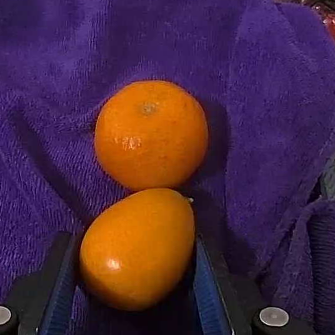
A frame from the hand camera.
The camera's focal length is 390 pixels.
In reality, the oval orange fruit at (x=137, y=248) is 0.031 m wide.
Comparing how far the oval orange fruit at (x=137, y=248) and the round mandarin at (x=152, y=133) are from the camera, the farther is the round mandarin.
